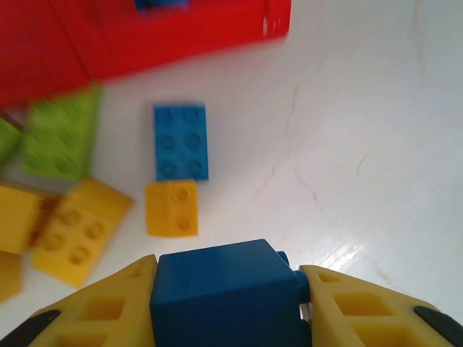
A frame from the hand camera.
Across the image, toward the longer blue lego located at (x=181, y=141), which way does the lime green lego located at (x=61, y=134) need to go? Left or right? Return JSON.
Answer:
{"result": "right"}
Does the lime green lego located at (x=61, y=134) need to move down or up in the image so that it reaches the red tray located at (x=181, y=36)? Return JSON.
Answer:
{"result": "up"}
Relative to the lime green lego located at (x=61, y=134), is the red tray located at (x=181, y=36) on the left or the right in the image? Return JSON.
Answer:
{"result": "right"}
Work out the camera-relative left/right, up/down and forward/back move that takes the small yellow lego located at (x=172, y=208) to the spot where the lime green lego located at (x=61, y=134) is. In m, please. Use signs: + is right and down and forward. Return JSON.
Answer:
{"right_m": -0.066, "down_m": -0.043, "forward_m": 0.005}
Direction in the image for moving the red tray located at (x=181, y=36) to the longer blue lego located at (x=181, y=141)? Answer up or down. Return JSON.
Answer:
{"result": "down"}
Based on the photo, is the longer blue lego located at (x=181, y=141) too wide to grip with fingers that open to 0.06 m? Return JSON.
Answer:
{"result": false}
